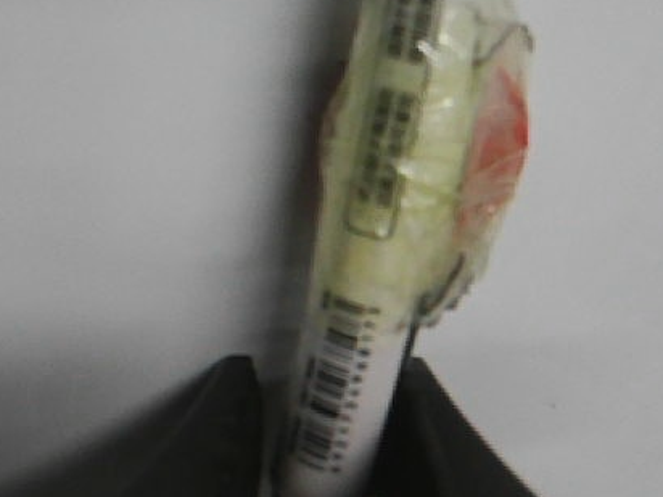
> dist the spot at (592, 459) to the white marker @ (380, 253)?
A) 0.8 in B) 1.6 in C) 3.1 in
C) 3.1 in
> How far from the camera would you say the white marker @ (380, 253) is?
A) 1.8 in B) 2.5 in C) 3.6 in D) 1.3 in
C) 3.6 in
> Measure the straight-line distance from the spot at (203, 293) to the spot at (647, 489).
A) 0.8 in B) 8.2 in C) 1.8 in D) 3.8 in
D) 3.8 in
